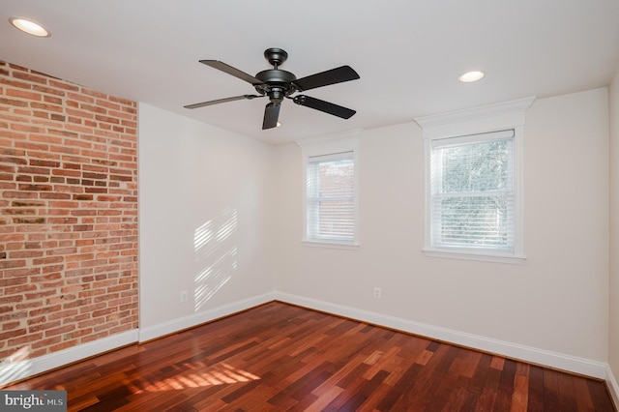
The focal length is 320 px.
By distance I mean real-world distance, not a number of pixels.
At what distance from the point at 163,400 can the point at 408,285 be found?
261 centimetres

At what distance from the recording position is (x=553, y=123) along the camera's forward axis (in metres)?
2.89

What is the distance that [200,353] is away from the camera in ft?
10.1

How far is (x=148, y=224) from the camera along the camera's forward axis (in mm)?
3336

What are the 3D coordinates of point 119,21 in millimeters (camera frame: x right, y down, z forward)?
(-1097, -1064, 1869)

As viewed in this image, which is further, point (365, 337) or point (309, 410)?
point (365, 337)

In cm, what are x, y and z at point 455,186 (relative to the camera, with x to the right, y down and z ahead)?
(155, -21, 345)

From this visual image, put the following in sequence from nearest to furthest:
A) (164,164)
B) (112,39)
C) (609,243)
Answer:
1. (112,39)
2. (609,243)
3. (164,164)

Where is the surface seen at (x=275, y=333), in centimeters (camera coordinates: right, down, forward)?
(-38, 141, 360)

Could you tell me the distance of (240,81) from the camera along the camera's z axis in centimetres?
263

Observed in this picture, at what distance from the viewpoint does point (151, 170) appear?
3.37m

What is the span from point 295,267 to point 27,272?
3.00m

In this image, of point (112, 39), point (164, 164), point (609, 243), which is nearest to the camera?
point (112, 39)

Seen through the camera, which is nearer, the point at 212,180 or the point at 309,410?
the point at 309,410

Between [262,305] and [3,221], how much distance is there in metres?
3.04

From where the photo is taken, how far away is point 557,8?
1669 mm

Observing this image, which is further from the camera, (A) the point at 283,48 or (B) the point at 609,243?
(B) the point at 609,243

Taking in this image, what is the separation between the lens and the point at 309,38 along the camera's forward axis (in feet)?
6.52

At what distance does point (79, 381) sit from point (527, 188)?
4.15 m

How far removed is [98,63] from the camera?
2.40m

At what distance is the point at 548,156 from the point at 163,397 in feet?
12.3

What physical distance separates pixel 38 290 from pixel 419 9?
3.39 meters

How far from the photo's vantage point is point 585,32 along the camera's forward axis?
1883mm
